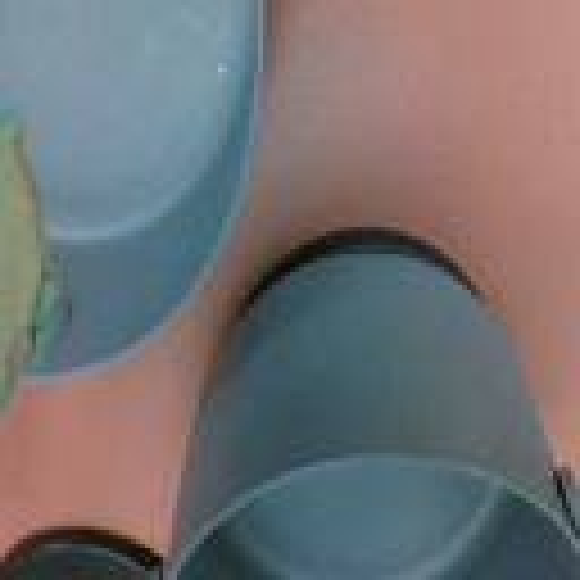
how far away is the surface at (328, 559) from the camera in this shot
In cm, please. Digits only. 21.7
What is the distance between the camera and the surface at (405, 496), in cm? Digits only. 20.7
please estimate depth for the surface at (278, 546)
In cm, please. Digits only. 21.4
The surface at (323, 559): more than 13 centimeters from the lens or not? Yes
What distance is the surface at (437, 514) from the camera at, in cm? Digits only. 20.9
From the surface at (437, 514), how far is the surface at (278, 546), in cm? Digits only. 6.1
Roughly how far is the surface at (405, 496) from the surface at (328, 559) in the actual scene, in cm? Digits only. 3.7
